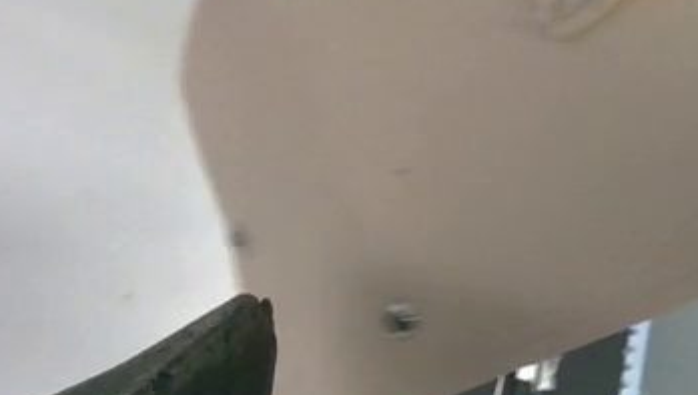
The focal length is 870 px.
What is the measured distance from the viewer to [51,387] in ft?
1.258

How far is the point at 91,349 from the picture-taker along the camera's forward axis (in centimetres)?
39.3

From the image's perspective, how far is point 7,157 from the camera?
40.5 centimetres

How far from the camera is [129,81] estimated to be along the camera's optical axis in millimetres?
433

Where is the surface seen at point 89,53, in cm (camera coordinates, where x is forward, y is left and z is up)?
(43.1, 11.6, 6.7)

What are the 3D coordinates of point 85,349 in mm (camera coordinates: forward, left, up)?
(392, 108, -64)

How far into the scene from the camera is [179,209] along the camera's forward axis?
0.423m

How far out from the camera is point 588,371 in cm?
47.1

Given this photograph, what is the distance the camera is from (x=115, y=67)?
1.420 feet

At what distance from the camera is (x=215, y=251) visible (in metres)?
0.423

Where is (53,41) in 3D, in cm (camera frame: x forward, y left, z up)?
(42.6, 13.0, 7.1)

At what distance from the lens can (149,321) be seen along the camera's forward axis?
1.328 ft
